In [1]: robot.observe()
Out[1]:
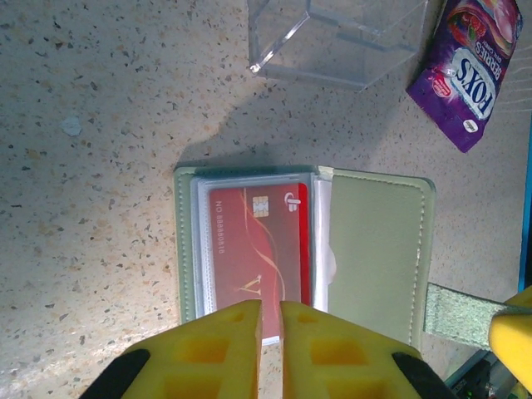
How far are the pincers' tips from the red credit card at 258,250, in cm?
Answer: 8.2 cm
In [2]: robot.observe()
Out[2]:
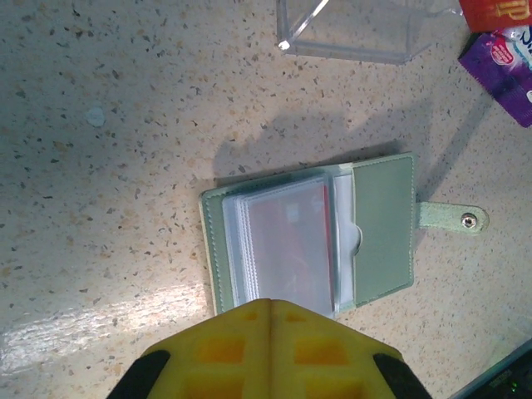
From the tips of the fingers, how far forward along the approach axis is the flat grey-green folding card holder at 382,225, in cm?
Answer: 12.6 cm
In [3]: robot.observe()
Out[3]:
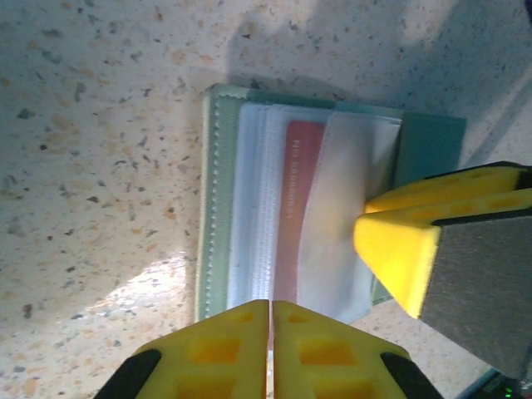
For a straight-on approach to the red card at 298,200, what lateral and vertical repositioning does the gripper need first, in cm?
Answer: right: 1.0 cm, up: 1.8 cm
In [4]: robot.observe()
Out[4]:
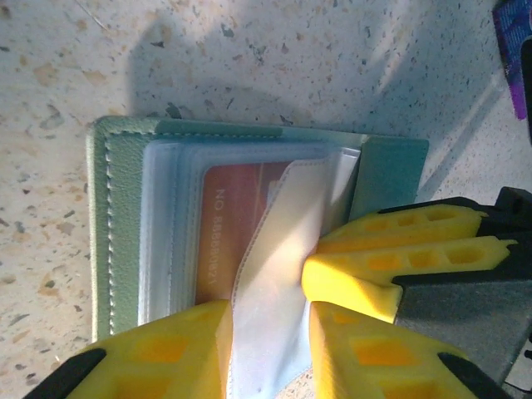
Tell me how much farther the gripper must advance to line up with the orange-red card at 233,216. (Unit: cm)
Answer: 1.0 cm
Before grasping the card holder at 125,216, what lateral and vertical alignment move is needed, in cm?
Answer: left: 3.4 cm, up: 3.5 cm
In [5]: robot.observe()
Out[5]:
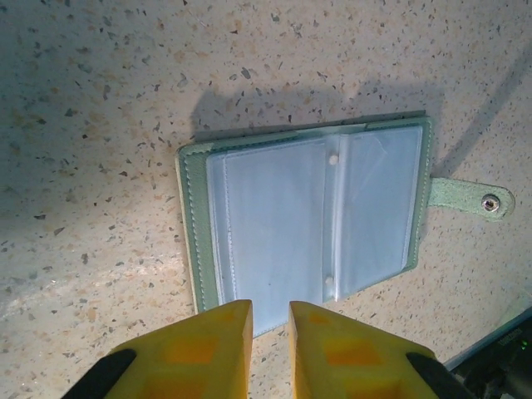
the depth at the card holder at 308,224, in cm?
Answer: 16.3 cm
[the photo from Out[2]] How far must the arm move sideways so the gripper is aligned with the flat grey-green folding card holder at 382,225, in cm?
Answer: right: 7.8 cm
